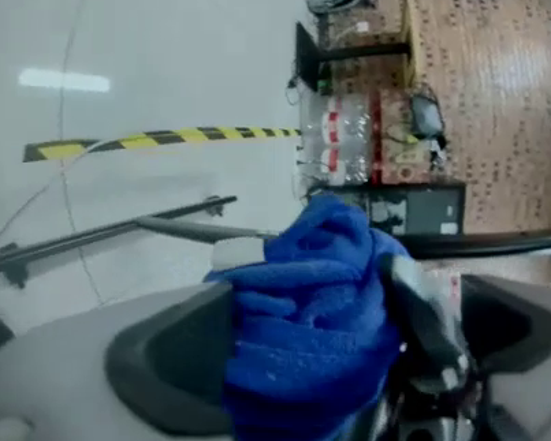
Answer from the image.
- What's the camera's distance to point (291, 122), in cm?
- Close to 108.8 centimeters.
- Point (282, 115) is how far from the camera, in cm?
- 99.2 centimeters, roughly.
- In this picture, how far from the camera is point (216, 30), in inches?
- 21.3 inches, roughly.
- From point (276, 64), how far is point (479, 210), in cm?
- It's about 180.4 centimeters.
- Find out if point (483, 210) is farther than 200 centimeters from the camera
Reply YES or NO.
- NO.
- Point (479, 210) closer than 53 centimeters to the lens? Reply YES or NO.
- NO.
